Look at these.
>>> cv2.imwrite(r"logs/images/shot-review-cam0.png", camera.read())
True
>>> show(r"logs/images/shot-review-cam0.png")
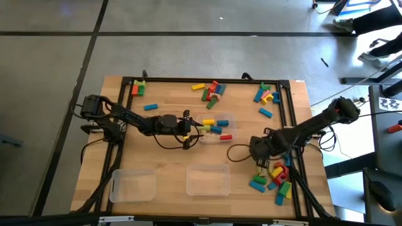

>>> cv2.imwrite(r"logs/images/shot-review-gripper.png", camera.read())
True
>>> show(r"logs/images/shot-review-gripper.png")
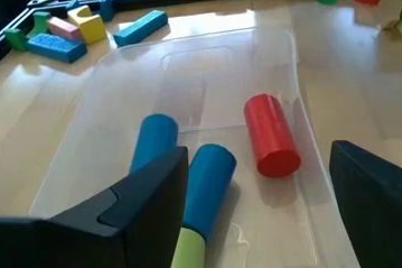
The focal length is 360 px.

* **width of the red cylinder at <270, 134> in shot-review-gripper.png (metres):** 0.028
